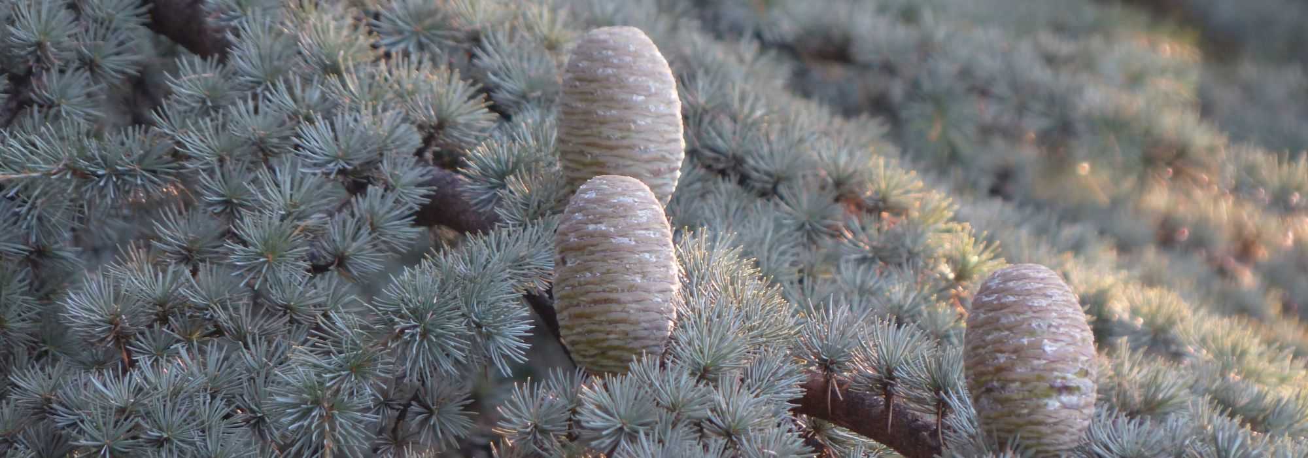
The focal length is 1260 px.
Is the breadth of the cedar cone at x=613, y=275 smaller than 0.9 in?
Nope.

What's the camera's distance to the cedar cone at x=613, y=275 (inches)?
Roughly 18.3 in.

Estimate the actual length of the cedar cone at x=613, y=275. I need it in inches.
Roughly 2.9 in.

